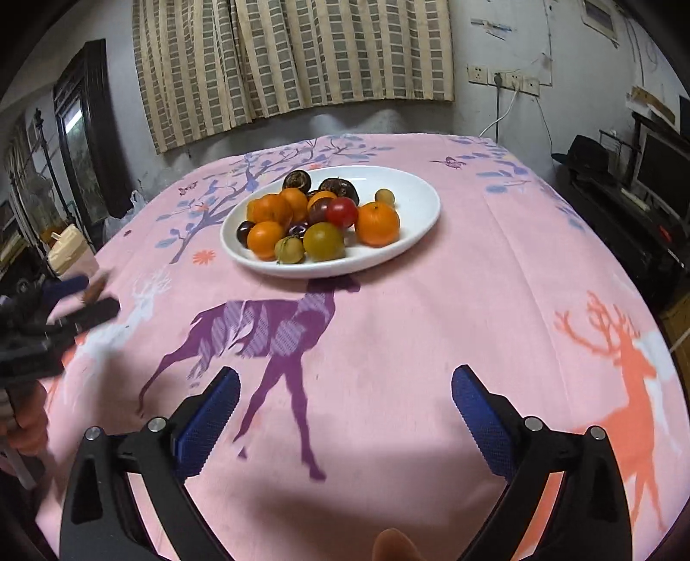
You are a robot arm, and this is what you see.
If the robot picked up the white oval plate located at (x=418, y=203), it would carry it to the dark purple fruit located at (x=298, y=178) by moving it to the left in the frame.
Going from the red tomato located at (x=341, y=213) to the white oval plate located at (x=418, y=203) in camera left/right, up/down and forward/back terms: 0.09 m to the right, 0.04 m up and 0.06 m forward.
